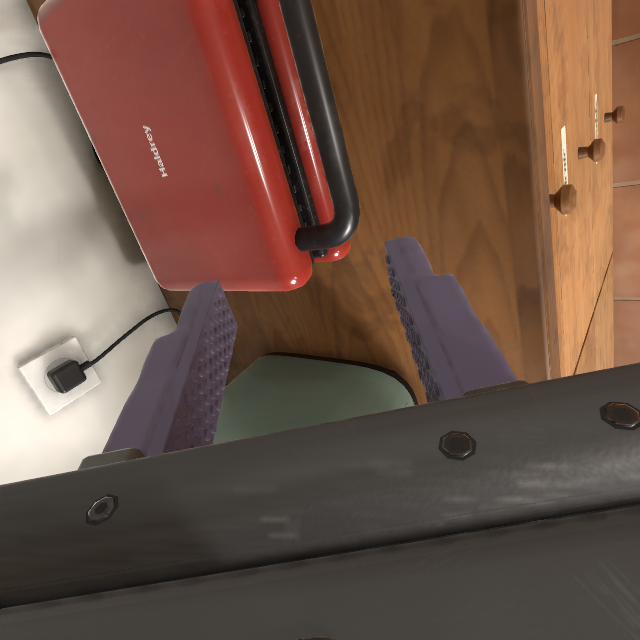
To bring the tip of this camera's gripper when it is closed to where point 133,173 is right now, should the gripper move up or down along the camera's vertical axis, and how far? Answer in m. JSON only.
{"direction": "up", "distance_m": 0.134}

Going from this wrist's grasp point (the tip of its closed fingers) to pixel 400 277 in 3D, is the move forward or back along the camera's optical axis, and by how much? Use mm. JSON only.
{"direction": "back", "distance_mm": 30}

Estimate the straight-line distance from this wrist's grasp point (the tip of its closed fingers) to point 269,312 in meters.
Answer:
0.477

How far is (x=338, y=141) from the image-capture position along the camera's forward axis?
0.331 m

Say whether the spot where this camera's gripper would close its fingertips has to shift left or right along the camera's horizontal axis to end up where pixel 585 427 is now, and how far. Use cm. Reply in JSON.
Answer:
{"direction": "right", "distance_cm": 3.8}

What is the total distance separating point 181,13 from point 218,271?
8.34 inches

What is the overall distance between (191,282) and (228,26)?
9.66 inches

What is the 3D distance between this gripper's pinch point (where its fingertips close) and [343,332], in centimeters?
40.9

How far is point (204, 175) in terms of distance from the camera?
386mm

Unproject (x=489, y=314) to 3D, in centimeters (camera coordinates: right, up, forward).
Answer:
(16.4, 0.5, 43.1)

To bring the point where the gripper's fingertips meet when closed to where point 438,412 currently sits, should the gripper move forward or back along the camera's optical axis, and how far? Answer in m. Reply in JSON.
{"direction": "back", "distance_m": 0.089}

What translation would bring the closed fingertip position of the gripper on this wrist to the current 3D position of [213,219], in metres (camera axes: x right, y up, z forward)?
(-0.093, 0.080, 0.256)

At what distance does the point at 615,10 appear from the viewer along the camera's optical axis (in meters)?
0.907

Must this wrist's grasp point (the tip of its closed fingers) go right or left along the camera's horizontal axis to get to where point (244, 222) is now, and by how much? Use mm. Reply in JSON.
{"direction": "left", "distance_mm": 61}

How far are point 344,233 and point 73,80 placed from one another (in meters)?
0.307

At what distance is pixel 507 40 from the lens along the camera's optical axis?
316 millimetres

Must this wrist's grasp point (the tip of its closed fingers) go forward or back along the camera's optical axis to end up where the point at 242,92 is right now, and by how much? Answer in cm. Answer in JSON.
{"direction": "forward", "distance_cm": 18.7}

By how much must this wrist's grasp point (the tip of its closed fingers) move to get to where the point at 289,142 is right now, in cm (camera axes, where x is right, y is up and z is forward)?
(-2.3, 14.7, 24.7)

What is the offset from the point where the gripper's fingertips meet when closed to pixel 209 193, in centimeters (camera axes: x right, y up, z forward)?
(-9.4, 10.0, 24.2)

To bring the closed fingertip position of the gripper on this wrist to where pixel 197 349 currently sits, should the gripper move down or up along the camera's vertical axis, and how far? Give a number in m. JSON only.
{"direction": "down", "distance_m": 0.020}
